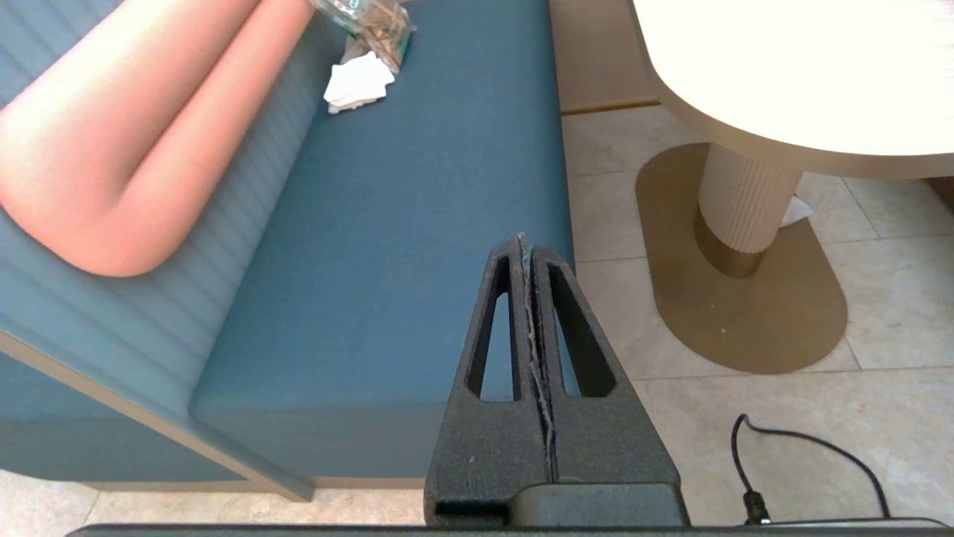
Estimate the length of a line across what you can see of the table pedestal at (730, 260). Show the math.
Real size ≈ 38.9 cm
Edge pixels: (654, 287), (813, 231)
Apparent size = √((813 − 654)² + (287 − 231)²) = 169 px
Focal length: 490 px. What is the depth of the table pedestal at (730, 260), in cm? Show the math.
Distance from the camera = focal length × real size ÷ apparent size = 490 × 38.9 ÷ 169 = 112.8 cm
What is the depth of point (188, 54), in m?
0.681
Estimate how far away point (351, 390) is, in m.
0.630
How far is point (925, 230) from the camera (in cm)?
106.4
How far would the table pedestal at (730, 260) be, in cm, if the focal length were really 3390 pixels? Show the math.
Distance from the camera = focal length × real size ÷ apparent size = 3390 × 38.9 ÷ 169 = 780.3 cm
